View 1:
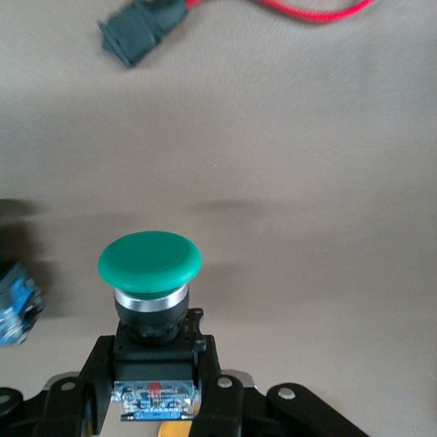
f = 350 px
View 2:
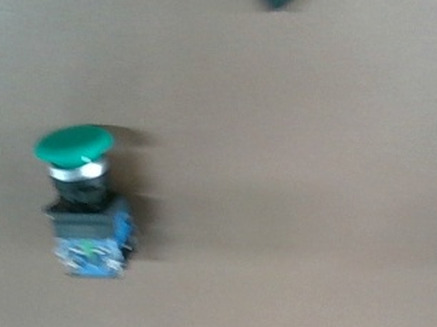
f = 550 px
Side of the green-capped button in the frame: left.
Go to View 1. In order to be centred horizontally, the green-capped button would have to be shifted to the right.
